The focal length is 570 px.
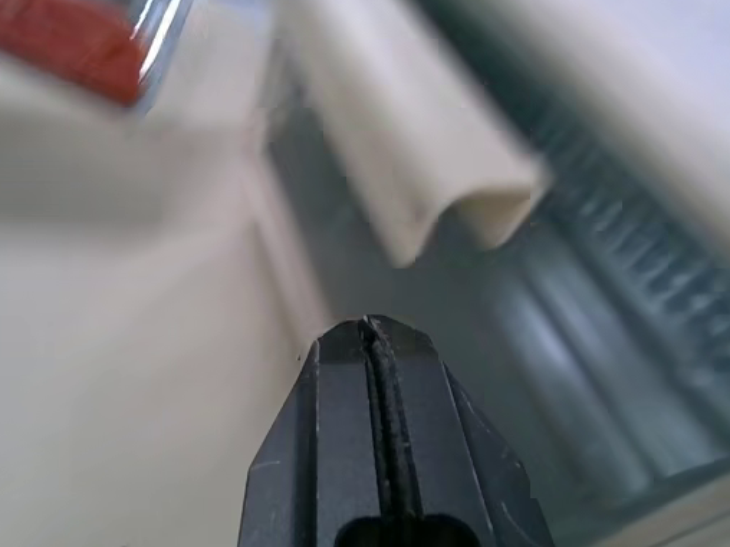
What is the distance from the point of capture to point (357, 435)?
6.5 cm

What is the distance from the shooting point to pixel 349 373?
0.074 metres

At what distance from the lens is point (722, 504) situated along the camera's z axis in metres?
0.116

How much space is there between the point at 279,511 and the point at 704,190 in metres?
0.094

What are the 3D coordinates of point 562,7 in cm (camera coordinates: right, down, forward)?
(4.4, -5.9, 12.9)

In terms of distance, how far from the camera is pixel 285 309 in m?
0.291

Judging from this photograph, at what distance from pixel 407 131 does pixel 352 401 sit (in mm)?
71

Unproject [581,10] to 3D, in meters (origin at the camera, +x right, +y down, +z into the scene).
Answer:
(0.047, -0.058, 0.128)

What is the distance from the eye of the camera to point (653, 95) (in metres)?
0.111

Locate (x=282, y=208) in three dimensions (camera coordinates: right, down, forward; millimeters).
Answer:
(-40, -31, 274)

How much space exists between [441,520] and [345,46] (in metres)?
0.120

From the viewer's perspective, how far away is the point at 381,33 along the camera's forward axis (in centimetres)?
14.8

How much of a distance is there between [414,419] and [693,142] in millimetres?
77

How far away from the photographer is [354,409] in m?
0.068

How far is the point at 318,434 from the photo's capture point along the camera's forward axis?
2.56 inches

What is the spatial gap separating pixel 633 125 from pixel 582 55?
0.020 meters

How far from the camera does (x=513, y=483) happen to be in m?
0.063
